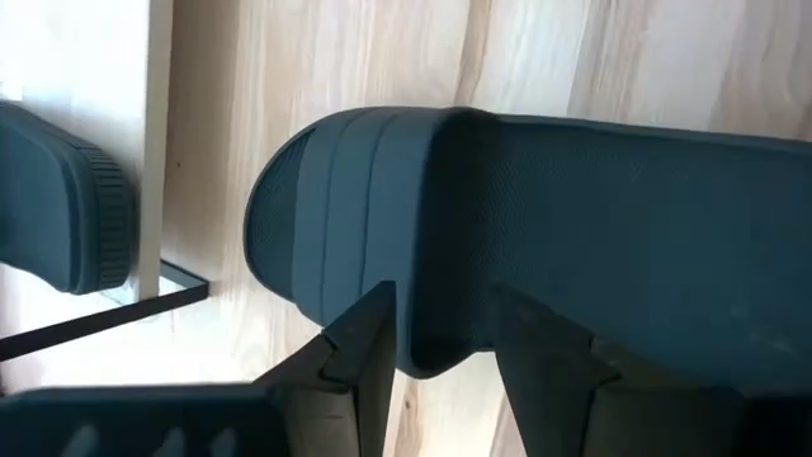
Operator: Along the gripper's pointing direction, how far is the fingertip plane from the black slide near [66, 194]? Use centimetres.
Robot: About 8.7 cm.
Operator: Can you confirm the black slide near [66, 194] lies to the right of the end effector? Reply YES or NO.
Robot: NO.
